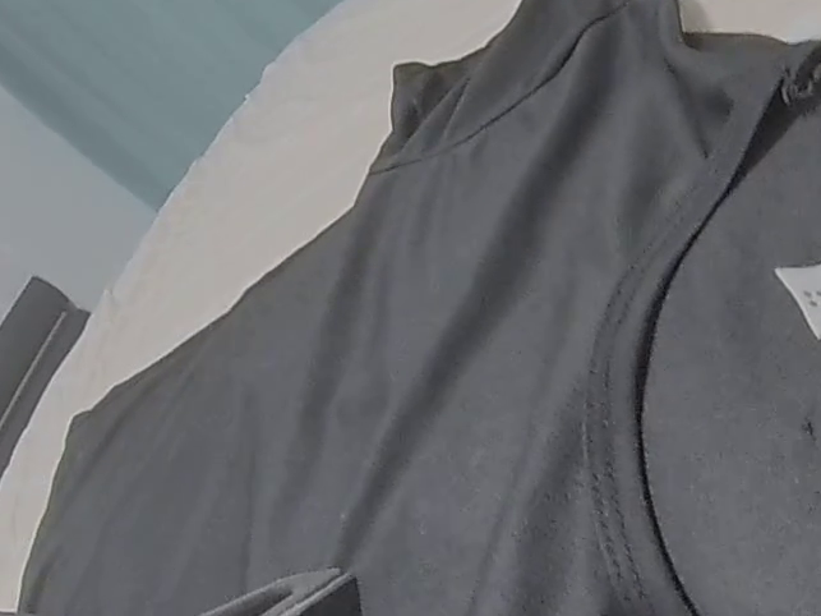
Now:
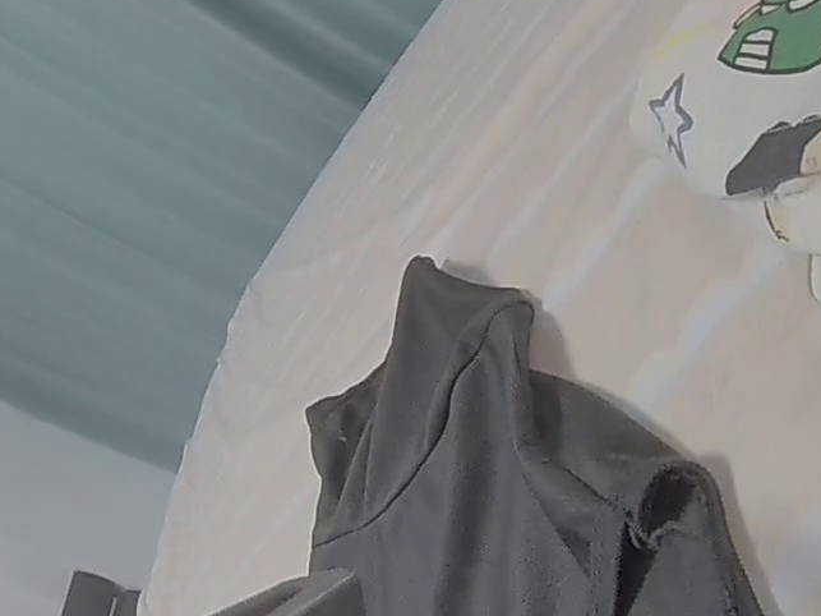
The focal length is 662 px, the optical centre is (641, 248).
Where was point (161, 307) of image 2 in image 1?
[200, 46]
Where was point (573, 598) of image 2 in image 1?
[685, 168]
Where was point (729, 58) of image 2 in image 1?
out of view
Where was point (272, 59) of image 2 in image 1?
out of view
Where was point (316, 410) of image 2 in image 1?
[402, 70]
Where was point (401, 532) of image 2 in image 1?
[484, 150]
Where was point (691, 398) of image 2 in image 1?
out of view
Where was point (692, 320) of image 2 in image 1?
out of view
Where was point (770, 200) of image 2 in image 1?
out of view
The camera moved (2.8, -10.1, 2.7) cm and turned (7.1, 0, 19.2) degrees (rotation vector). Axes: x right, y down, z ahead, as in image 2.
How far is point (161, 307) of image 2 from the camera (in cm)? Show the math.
Same point in image 1: (200, 46)
Lens distortion: too large to triangulate
Estimated depth ≈ 172.2 cm
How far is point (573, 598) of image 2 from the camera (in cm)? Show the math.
Same point in image 1: (685, 168)
Lens distortion: too large to triangulate
Estimated depth ≈ 17.2 cm
